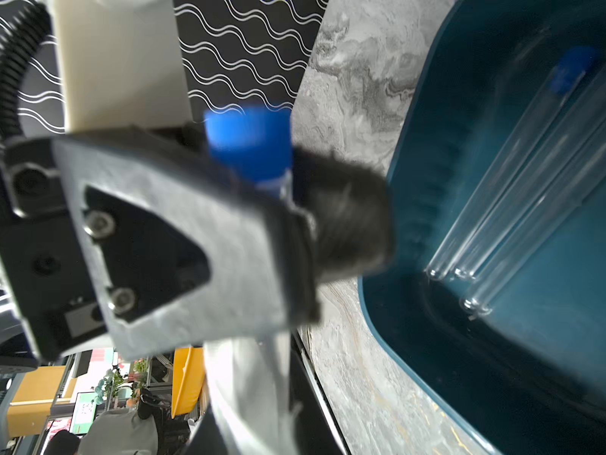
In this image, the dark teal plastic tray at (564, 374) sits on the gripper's right.
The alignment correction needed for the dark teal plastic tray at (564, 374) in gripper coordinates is 168 millimetres right and 49 millimetres down.
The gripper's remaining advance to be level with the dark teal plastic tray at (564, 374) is 33 millimetres.
